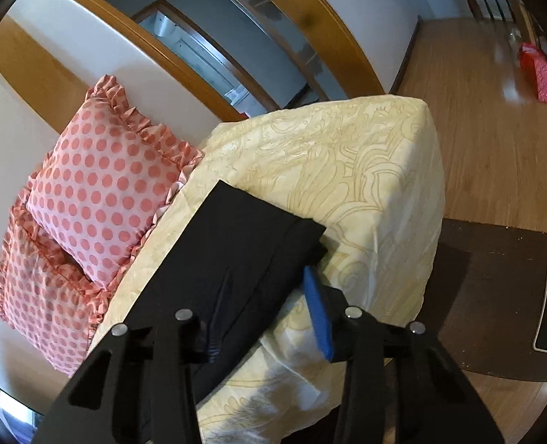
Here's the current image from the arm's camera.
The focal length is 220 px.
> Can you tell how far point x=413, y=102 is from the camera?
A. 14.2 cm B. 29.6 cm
A. 14.2 cm
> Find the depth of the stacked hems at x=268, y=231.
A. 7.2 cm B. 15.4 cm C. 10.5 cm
B. 15.4 cm
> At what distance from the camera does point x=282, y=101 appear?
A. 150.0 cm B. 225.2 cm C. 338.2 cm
B. 225.2 cm
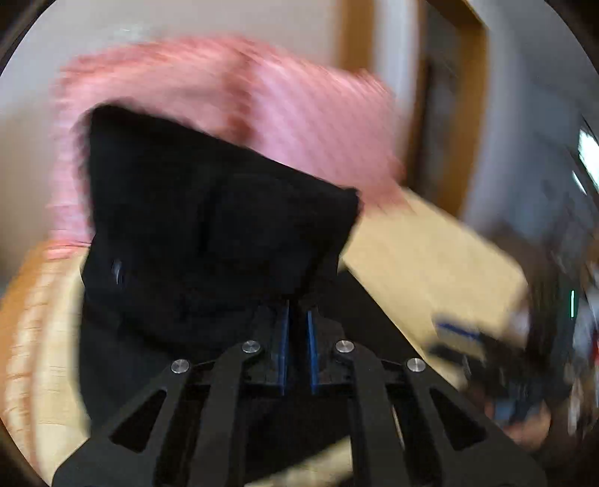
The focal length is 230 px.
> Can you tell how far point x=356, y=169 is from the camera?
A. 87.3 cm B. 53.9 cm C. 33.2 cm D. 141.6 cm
B. 53.9 cm
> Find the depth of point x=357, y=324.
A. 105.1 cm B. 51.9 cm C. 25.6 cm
C. 25.6 cm
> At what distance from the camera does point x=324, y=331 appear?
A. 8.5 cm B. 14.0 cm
A. 8.5 cm
